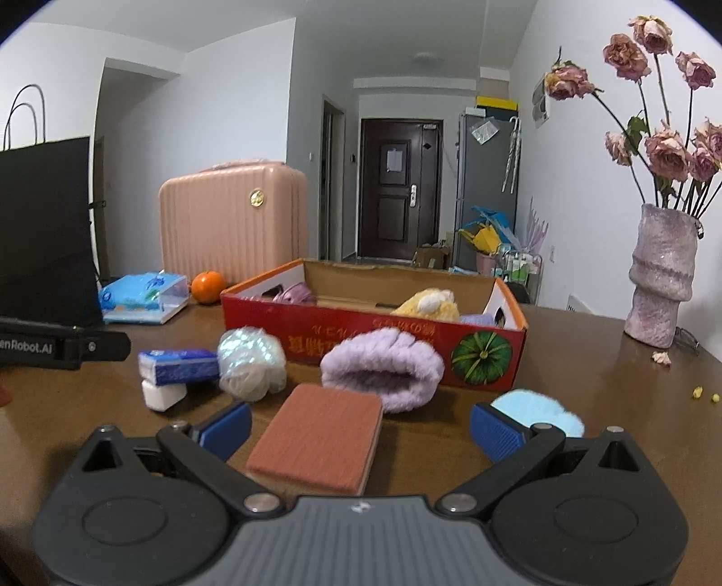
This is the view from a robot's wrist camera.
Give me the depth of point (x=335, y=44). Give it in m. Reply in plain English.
Point (x=335, y=44) sits 2.67 meters from the camera.
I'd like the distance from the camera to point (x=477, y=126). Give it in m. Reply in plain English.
The range from the camera to point (x=477, y=126) is 2.47 meters.
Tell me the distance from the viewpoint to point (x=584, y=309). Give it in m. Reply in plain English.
The range from the camera to point (x=584, y=309) is 1.15 meters.
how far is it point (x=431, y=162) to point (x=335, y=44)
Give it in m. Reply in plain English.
distance from point (x=431, y=162) to point (x=335, y=44) is roughly 2.16 meters
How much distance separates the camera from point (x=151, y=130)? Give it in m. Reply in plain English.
The photo places point (x=151, y=130) at a depth of 2.68 meters.
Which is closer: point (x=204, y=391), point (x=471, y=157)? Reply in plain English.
Of point (x=204, y=391) and point (x=471, y=157), the shallower in depth is point (x=204, y=391).
